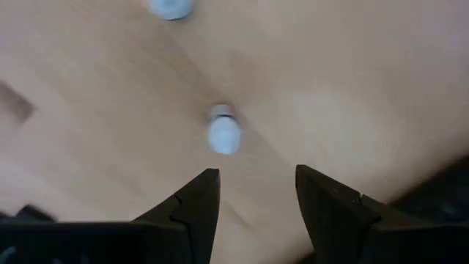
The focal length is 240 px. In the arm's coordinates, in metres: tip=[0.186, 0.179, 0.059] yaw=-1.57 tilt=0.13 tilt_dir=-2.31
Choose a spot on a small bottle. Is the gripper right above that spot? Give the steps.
Small bottle: at (223, 129)
Spot straight below the gripper: (241, 116)
Error right in the picture: about -0.013 m
Error up in the picture: about -0.002 m
Picture right, in the arm's axes = (cos(yaw), sin(yaw)) = (cos(-1.57), sin(-1.57)) = (0.001, -1.000)
Picture up, in the arm's axes = (-sin(yaw), cos(yaw)) = (1.000, 0.001)
Move = error right * picture right + error up * picture up = -0.013 * (0.001, -1.000) + (-0.002) * (1.000, 0.001) = (-0.002, 0.013) m
Goal = tip + move = (0.186, 0.179) + (-0.002, 0.013) = (0.184, 0.192) m
Length of the move = sqrt((-0.002)^2 + 0.013^2) = 0.013 m
Lined up (within 0.02 m)? 0.013 < 0.02, so yes
